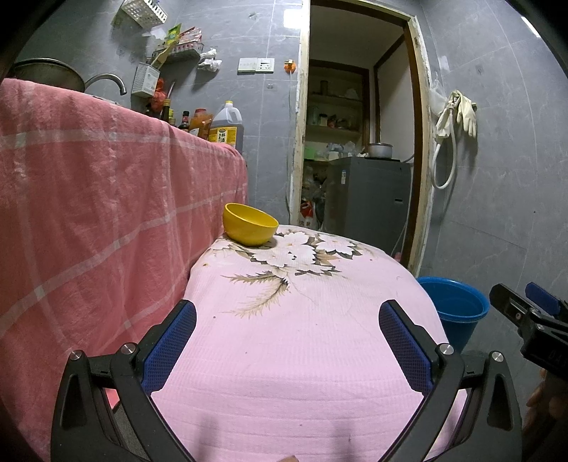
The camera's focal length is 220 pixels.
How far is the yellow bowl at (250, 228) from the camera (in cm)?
50.1
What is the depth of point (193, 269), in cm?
36.8
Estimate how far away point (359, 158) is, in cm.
125.6
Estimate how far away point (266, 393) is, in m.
0.15
